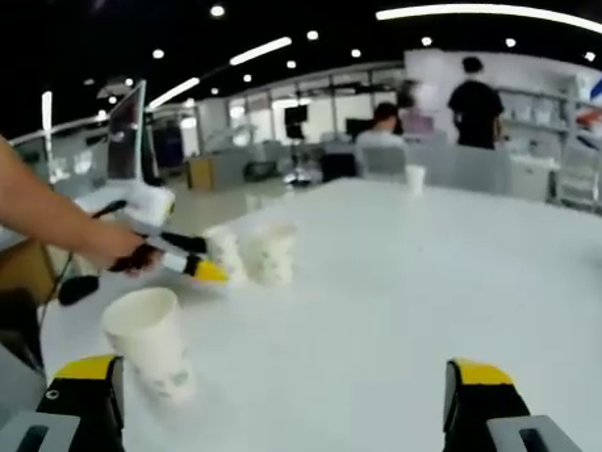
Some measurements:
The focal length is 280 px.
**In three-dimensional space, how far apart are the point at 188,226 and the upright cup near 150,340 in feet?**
11.4

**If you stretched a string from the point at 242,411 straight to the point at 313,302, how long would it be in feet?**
0.6

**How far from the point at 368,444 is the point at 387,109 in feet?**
7.6

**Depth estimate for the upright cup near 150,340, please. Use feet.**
0.6

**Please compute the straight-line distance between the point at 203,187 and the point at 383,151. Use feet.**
13.4

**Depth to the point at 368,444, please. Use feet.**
0.5

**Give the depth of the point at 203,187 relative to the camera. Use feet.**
17.3

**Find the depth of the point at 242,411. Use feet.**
0.7

